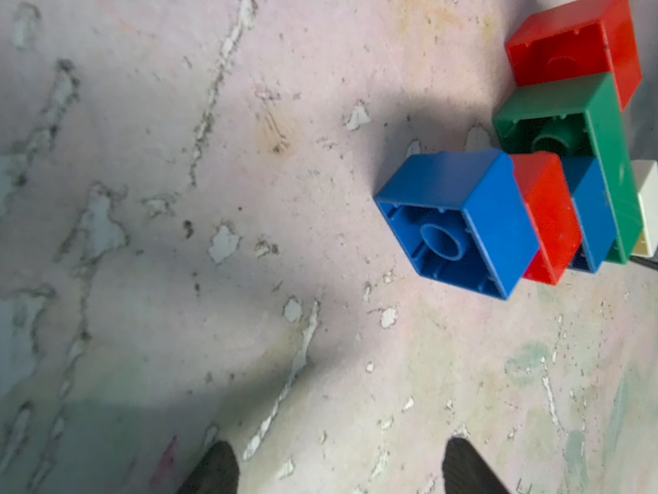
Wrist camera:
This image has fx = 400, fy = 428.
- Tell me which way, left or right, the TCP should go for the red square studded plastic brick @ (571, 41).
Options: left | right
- right
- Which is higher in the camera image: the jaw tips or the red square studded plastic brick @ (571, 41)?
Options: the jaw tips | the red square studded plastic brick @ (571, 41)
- the red square studded plastic brick @ (571, 41)
